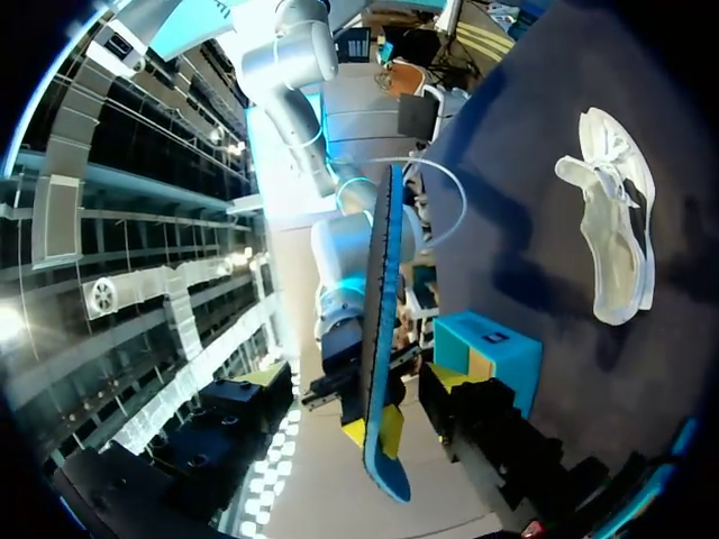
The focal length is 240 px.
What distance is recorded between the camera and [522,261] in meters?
0.447

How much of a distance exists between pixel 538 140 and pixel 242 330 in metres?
5.593

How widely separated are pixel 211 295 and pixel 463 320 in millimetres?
5351

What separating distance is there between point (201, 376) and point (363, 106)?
4744mm

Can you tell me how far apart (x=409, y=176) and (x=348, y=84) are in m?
1.295

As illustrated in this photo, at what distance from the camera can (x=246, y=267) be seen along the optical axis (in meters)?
6.074

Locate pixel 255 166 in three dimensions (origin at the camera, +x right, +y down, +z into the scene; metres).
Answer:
(-0.845, -0.903, 1.699)

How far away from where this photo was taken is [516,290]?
0.485 metres

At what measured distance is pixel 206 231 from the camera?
481.4 centimetres

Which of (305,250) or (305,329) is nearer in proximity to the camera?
(305,250)

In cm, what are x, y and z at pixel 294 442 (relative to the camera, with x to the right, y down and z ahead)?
(-60.1, 161.3, 182.0)

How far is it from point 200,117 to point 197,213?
252.2 cm

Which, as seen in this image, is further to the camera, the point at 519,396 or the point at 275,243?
the point at 275,243

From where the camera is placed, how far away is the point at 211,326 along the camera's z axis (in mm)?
4560

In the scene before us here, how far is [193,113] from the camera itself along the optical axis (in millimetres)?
3623

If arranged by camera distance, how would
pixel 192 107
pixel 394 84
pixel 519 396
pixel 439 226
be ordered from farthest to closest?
pixel 192 107, pixel 394 84, pixel 439 226, pixel 519 396

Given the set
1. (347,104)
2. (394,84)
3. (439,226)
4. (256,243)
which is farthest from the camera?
(256,243)

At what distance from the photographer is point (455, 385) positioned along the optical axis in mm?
78

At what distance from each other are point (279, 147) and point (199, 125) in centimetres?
470.6

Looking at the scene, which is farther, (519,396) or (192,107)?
(192,107)

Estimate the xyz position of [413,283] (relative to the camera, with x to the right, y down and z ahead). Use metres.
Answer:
(0.495, 0.070, 2.044)

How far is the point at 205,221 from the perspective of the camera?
4700 mm

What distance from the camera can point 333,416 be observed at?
2.132m
